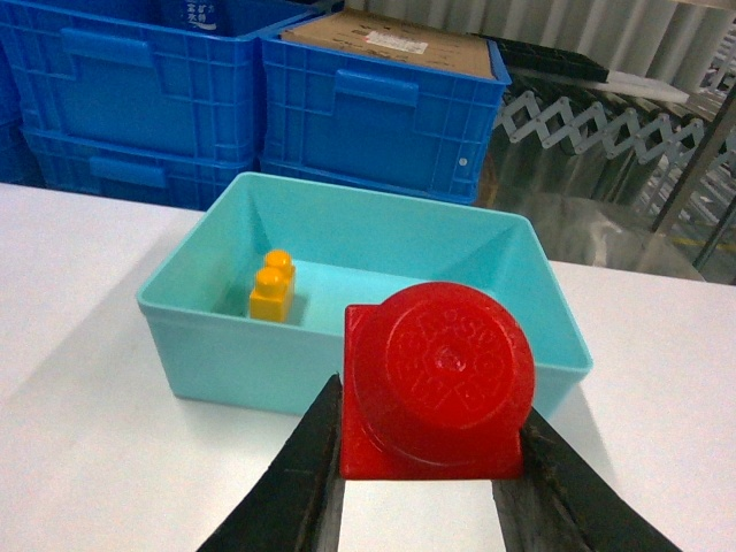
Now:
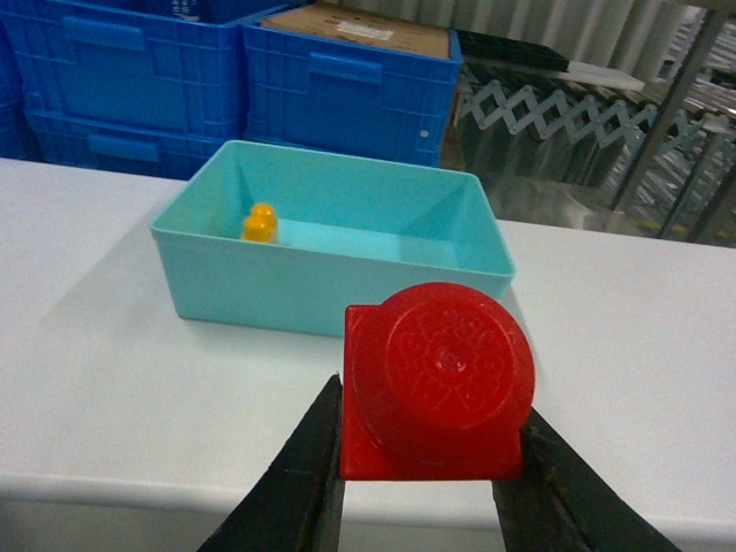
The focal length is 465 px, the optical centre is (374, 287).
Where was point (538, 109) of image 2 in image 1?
[574, 122]
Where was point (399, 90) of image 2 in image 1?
[437, 113]
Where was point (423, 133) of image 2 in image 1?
[462, 162]
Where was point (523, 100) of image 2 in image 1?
[558, 113]
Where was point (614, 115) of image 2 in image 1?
[656, 130]
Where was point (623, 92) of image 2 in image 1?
[666, 105]
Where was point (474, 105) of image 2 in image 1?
[505, 117]
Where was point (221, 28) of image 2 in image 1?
[237, 41]
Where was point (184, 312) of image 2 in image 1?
[180, 390]
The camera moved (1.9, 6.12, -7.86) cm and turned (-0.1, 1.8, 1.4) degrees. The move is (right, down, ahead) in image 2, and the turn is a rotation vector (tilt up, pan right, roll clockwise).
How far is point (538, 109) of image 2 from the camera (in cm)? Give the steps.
In image 1: (574, 122)
Lens distortion: small
Corrected for the turn = (574, 122) rotated by (0.1, -1.8, -1.4) degrees = (553, 119)
Disparity in x = 553 - 538 = 15 px
Pixels from centre = 553 - 374 = 179 px
Depth = (focal length * move right - pixels from centre * move ahead) / disparity = (465 * 1.9 - 179 * (-7.86)) / 15 = (883.5 - (-1406.94)) / 15 = 2290.44 / 15 = 152.7 cm
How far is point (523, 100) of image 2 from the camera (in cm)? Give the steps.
In image 1: (558, 113)
Lens distortion: small
Corrected for the turn = (558, 113) rotated by (0.1, -1.8, -1.4) degrees = (537, 110)
Disparity in x = 537 - 523 = 14 px
Pixels from centre = 537 - 374 = 163 px
Depth = (focal length * move right - pixels from centre * move ahead) / disparity = (465 * 1.9 - 163 * (-7.86)) / 14 = (883.5 - (-1281.18)) / 14 = 2164.68 / 14 = 154.6 cm
